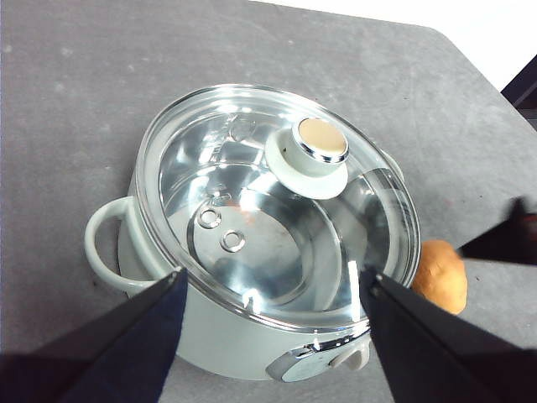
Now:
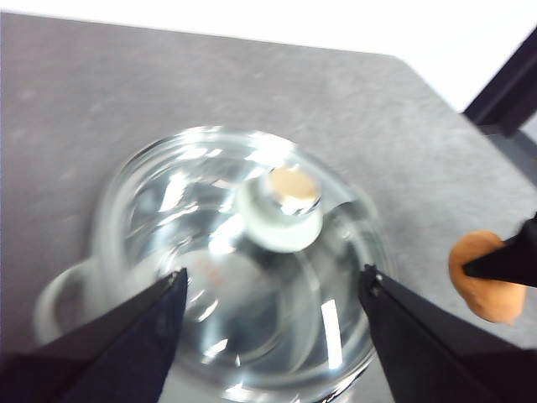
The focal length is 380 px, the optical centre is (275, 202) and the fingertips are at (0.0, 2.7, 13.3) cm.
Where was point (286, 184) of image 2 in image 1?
[315, 137]
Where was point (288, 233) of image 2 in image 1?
[316, 183]
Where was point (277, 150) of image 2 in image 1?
[307, 108]
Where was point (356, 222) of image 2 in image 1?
[383, 184]
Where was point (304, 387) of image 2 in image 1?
[326, 324]
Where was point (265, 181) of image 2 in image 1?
[295, 134]
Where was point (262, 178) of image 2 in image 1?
[292, 129]
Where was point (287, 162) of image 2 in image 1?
[316, 118]
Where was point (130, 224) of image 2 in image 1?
[165, 172]
